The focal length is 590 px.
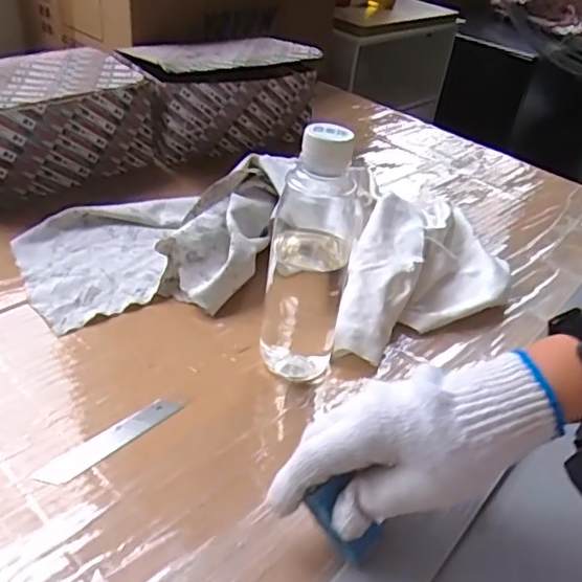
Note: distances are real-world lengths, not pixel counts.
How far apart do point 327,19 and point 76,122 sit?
27.18 inches

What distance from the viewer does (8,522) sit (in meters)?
0.342

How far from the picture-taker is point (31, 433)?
395 mm

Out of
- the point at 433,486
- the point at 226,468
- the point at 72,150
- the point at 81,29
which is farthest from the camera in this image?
the point at 81,29

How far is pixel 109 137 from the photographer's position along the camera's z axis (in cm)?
68.4

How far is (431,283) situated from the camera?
567mm

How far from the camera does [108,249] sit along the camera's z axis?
58.1cm

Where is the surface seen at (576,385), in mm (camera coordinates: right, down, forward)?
(147, 49, 304)

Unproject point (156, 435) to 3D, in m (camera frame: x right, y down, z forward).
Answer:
(-0.092, 0.099, 0.403)

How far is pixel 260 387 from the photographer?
458mm

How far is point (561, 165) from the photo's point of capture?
2112mm

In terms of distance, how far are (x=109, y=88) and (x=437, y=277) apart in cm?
41.1

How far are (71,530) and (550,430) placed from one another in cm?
27.0

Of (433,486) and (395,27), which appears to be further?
(395,27)

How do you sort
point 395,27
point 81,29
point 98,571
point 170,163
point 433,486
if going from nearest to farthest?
point 433,486 → point 98,571 → point 170,163 → point 81,29 → point 395,27

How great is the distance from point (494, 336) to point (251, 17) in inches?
25.37

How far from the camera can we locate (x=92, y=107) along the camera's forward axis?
0.644 m

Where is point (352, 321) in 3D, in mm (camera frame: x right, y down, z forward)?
(51, 26, 496)

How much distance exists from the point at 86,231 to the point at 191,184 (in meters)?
0.186

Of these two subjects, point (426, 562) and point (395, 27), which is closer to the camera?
point (426, 562)

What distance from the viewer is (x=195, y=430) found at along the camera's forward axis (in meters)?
0.416

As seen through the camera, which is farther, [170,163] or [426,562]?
[170,163]

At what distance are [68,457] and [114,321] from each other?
137mm
